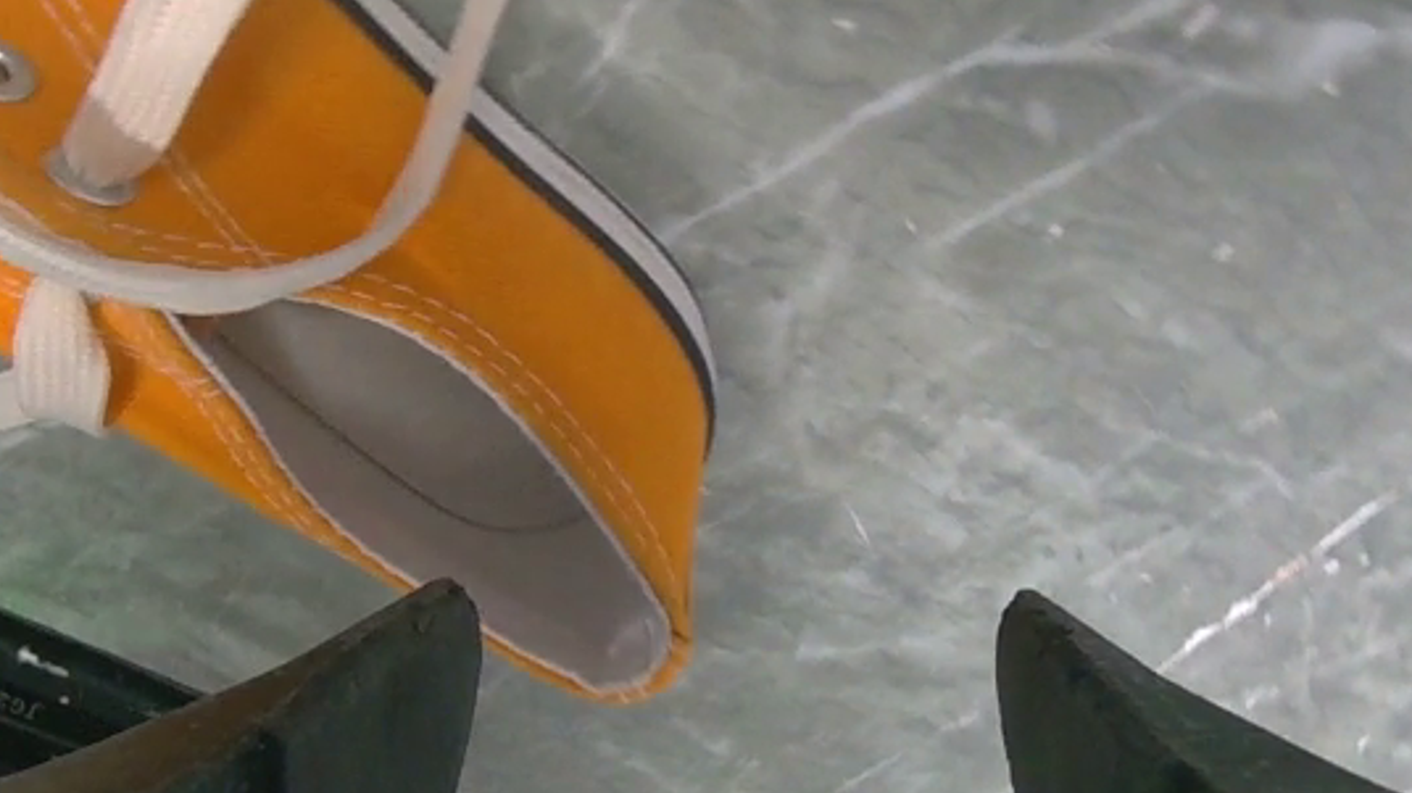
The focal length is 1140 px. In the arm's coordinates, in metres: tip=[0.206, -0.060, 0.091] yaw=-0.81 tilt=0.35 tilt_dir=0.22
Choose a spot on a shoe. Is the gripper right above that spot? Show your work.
Shoe: at (48, 72)
Going straight down, the gripper lands at: (694, 427)
Gap right in the image ≈ -0.073 m
Gap up in the image ≈ 0.064 m
Image right, in the arm's axes = (cos(yaw), sin(yaw)) = (cos(-0.81), sin(-0.81)) = (0.689, -0.724)
Image up, in the arm's axes = (-sin(yaw), cos(yaw)) = (0.724, 0.689)
Move = gap right · image right + gap up · image up = -0.073 · (0.689, -0.724) + 0.064 · (0.724, 0.689) = (-0.004, 0.097) m
Goal = tip + move = (0.206, -0.060) + (-0.004, 0.097) = (0.202, 0.037) m
Length of the move = √((-0.004)² + 0.097²) = 0.097 m
Lined up (within 0.02 m)? 0.097 ≥ 0.02, so no
